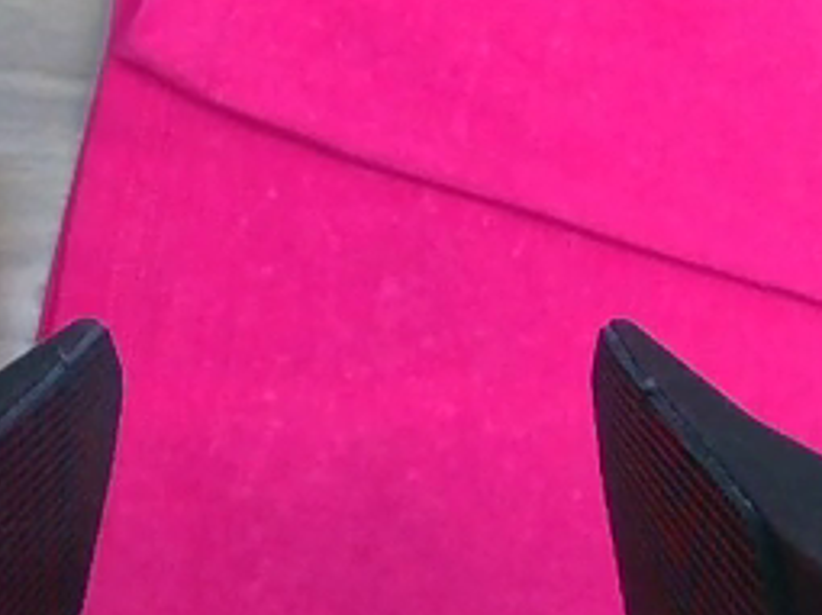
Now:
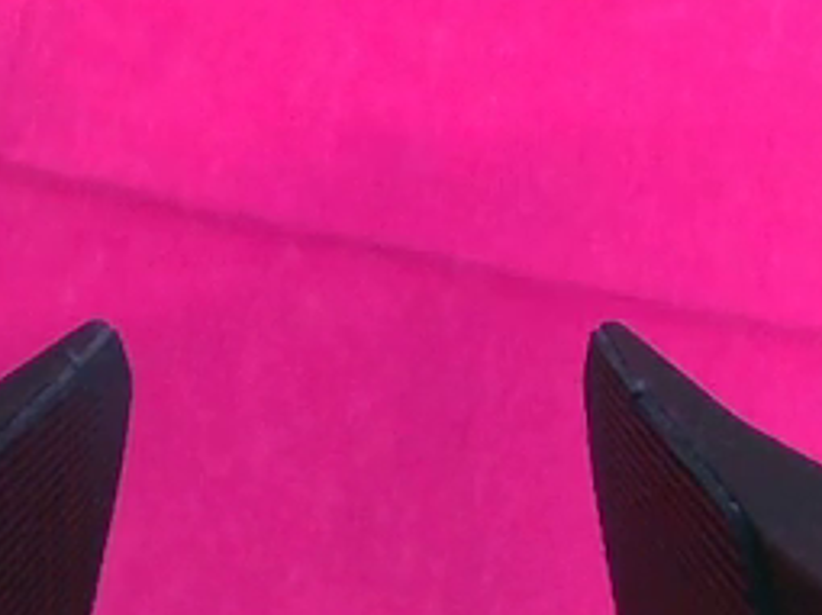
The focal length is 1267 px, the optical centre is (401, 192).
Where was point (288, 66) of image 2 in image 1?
[434, 53]
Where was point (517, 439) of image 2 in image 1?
hidden
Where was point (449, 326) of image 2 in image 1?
[554, 275]
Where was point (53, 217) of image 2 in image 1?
[238, 154]
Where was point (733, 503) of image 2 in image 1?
on the gripper
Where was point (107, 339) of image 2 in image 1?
on the gripper
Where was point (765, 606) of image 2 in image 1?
on the gripper
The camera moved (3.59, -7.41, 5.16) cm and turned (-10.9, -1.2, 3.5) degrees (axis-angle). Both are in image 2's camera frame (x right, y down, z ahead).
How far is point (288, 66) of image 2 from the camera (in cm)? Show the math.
Match in image 1: (434, 53)
Lens distortion: small
Corrected for the turn = (434, 53) rotated by (10.9, 1.2, -3.5) degrees = (446, -202)
Disparity in y = -202 - 66 = -268 px
Pixels from centre = -202 - 192 = -394 px
Depth = (focal length × move down - pixels from centre × move ahead) / disparity = (1267 × (-7.41) - (-394) × 5.16) / (-268) = (-9388.47 - (-2033.04)) / (-268) = -7355.43 / (-268) = 27.4 cm
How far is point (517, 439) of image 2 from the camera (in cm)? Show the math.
Match in image 1: hidden, so can't triangulate
Depth by eye ≈ 28.3 cm
